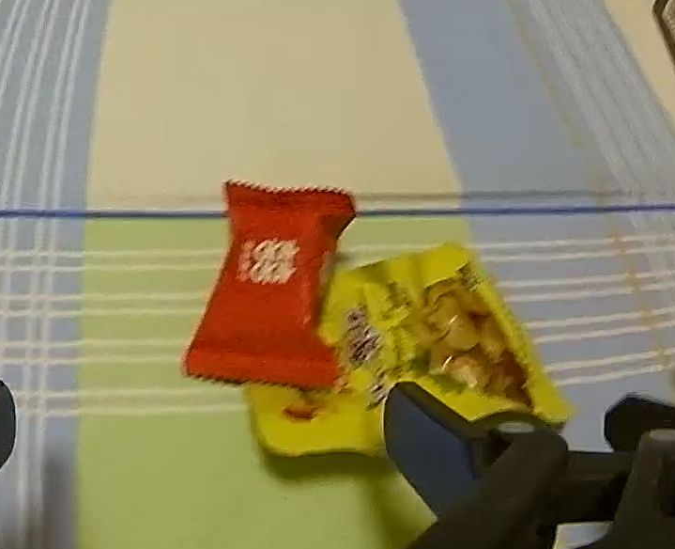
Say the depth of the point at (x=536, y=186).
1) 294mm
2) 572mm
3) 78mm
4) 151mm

1) 294mm

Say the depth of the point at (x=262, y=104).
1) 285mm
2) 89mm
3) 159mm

1) 285mm

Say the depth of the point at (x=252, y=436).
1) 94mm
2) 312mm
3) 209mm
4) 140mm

3) 209mm

